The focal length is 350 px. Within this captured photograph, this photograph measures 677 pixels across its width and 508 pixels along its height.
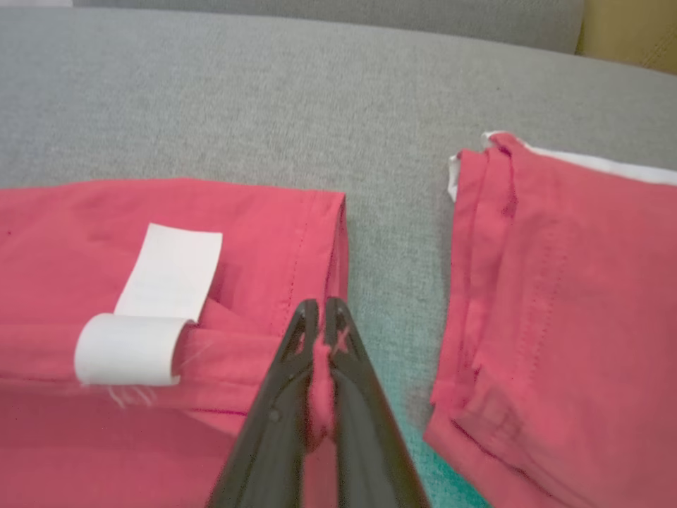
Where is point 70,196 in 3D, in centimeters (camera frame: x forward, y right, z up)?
(13.4, -10.8, 2.3)

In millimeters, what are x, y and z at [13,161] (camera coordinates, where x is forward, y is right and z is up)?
(161, -160, 46)

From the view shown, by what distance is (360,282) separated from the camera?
14.2cm

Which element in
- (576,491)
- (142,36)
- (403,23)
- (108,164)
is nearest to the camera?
(576,491)

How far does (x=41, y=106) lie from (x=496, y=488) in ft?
0.883

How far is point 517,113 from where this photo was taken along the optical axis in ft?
0.663

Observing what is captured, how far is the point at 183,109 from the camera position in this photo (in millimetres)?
183

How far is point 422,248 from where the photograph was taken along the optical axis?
0.499ft

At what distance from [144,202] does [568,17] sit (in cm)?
43.1

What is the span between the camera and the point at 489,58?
0.235 m

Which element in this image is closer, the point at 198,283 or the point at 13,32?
the point at 198,283

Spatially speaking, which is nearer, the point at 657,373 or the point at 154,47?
the point at 657,373

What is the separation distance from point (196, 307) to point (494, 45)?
258 mm

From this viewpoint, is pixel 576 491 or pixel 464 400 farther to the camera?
pixel 464 400

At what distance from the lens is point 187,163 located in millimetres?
164

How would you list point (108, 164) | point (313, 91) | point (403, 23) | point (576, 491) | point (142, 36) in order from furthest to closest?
point (403, 23) → point (142, 36) → point (313, 91) → point (108, 164) → point (576, 491)

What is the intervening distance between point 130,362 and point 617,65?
0.335 m

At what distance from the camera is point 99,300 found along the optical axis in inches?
4.22

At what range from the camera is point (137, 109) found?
0.596 feet

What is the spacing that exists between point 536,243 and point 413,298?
0.047m

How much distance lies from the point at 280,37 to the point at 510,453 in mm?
250

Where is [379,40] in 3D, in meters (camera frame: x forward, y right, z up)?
(0.237, 0.026, 0.138)

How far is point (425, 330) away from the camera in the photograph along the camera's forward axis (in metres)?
0.136
